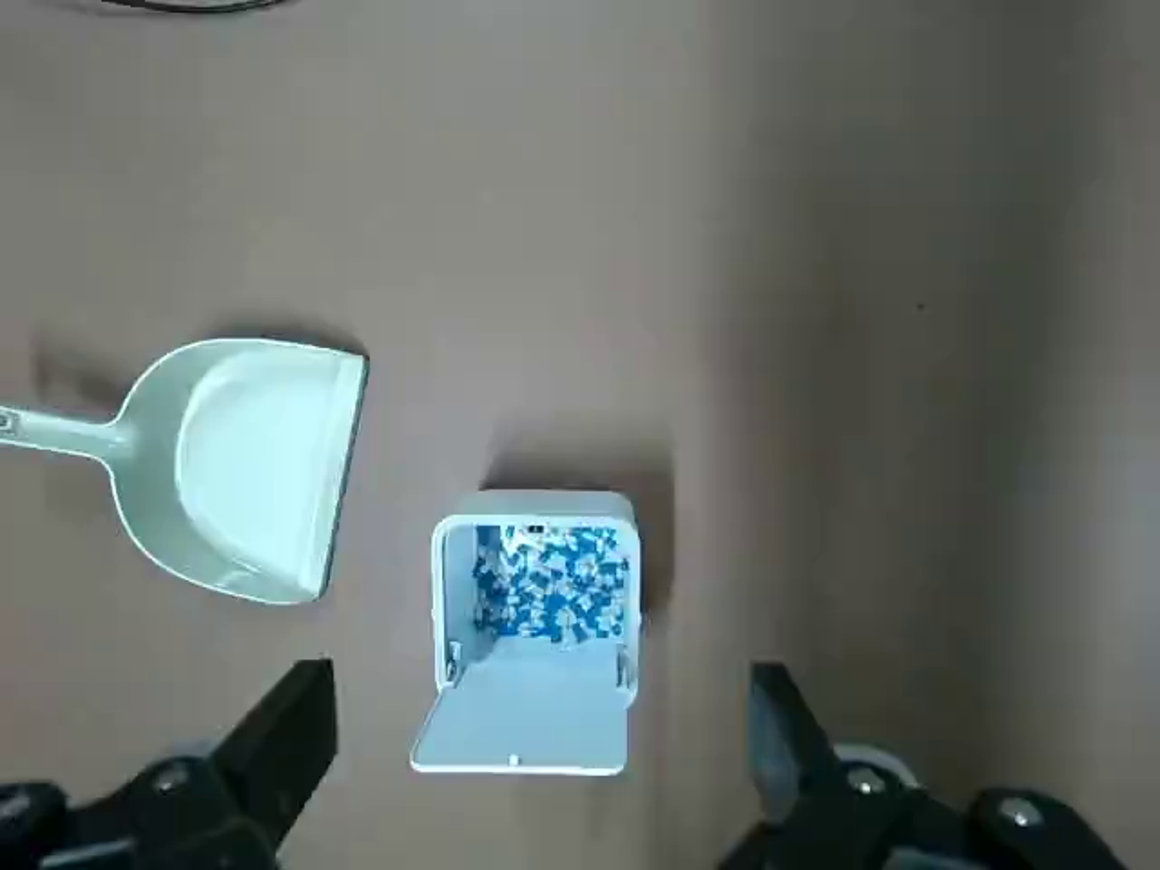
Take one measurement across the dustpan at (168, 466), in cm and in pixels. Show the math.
Actual size ≈ 19.3 cm
Edge pixels: (151, 559), (191, 345)
Size in pixels = √((191 − 151)² + (559 − 345)²) = 218 px
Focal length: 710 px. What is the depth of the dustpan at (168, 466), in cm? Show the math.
Depth = focal length × actual size / size in pixels = 710 × 19.3 / 218 = 62.9 cm
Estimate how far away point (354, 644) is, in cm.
64.8
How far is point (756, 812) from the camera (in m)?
0.65
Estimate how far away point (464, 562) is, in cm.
57.6
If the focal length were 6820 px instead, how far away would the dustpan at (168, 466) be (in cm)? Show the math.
Depth = focal length × actual size / size in pixels = 6820 × 19.3 / 218 = 603.8 cm
